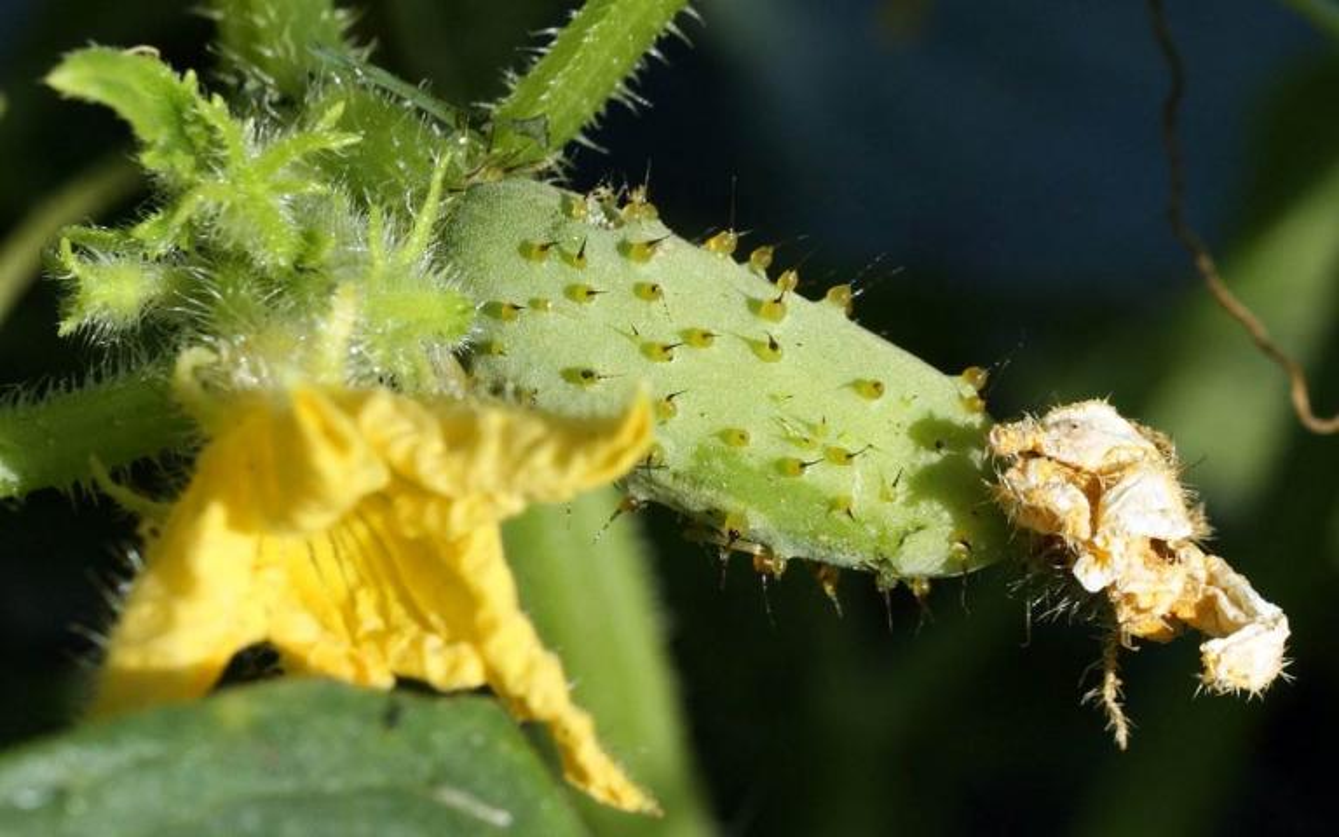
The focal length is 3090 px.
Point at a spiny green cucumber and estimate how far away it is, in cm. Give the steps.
Location: (727, 384)
Opposite edges: (450, 222), (999, 546)
Size in the image = sqrt((999 - 450)^2 + (546 - 222)^2) = 637 px
True size ≈ 4.2 cm
Distance from the camera = focal length * true size / size in the image = 3090 * 4.2 / 637 = 20.4 cm
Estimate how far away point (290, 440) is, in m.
0.185
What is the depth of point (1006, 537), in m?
0.205
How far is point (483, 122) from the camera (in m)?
0.213
